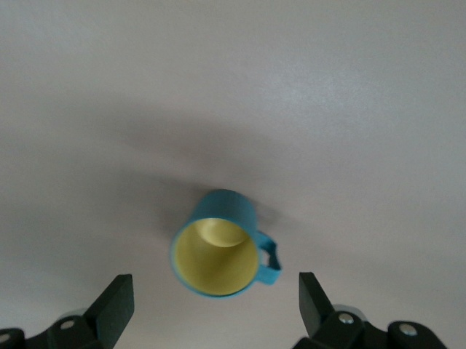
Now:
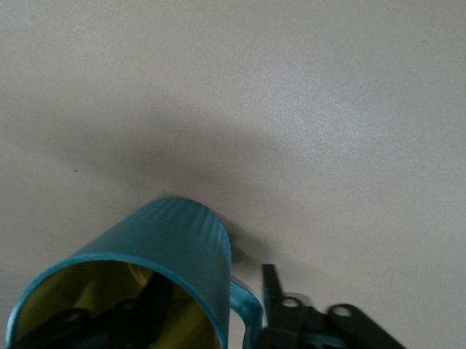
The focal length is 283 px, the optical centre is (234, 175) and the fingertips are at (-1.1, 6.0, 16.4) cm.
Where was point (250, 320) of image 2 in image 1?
[270, 251]
